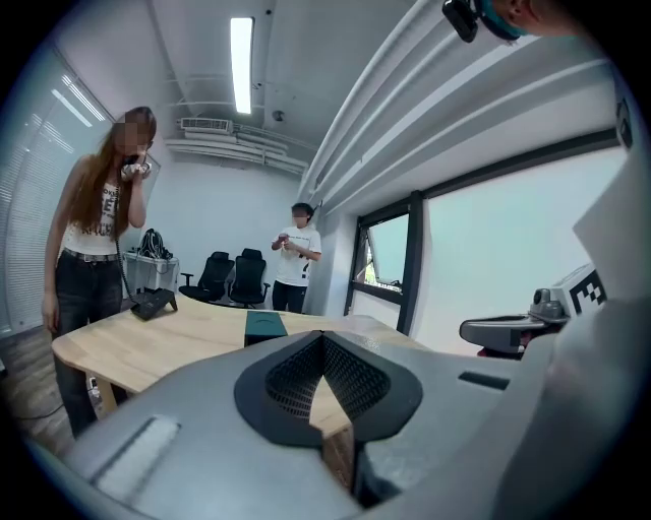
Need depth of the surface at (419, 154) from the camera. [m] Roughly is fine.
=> Estimated at 0.8 meters.
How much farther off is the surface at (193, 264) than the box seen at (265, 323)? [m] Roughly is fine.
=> Something like 1.7 meters.
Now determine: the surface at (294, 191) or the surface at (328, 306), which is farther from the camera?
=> The surface at (294, 191) sits farther back.
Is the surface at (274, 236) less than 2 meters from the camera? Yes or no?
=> no
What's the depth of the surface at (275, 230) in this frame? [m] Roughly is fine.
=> About 2.8 meters from the camera.
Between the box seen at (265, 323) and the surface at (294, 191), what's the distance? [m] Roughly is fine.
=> Close to 2.9 meters.
